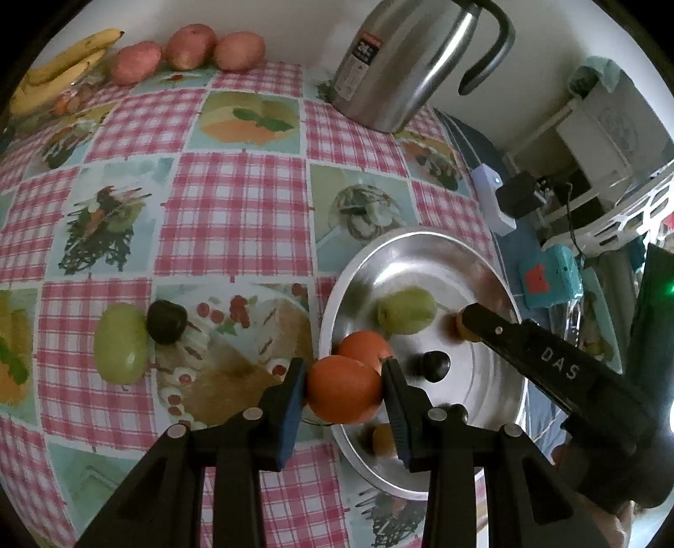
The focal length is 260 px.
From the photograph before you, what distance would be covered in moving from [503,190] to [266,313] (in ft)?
1.15

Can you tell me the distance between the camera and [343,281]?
17.1cm

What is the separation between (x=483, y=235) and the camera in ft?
1.01

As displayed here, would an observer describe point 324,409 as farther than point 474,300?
No

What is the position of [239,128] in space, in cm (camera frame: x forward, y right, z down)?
(21.0, -10.5, -17.3)

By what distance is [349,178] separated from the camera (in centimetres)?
24.4

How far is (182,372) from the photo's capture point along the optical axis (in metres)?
0.14

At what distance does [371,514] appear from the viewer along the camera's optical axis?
156 millimetres

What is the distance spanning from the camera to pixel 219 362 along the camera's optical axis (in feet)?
0.51

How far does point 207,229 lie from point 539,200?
386 millimetres

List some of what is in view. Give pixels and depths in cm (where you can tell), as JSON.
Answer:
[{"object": "dark plum", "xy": [167, 321], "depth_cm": 13.2}, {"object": "steel kettle", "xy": [400, 63]}, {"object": "green fruit", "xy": [120, 349]}, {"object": "steel bowl", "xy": [405, 243], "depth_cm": 21.0}]

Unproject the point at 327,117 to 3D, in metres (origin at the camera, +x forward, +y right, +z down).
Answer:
(0.262, -0.017, -0.220)

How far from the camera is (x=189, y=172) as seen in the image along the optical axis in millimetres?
180

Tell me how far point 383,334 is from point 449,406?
0.326 ft

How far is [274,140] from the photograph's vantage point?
0.22m

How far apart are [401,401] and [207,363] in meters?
0.13

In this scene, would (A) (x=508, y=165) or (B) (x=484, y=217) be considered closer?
(B) (x=484, y=217)

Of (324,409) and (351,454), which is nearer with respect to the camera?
(324,409)
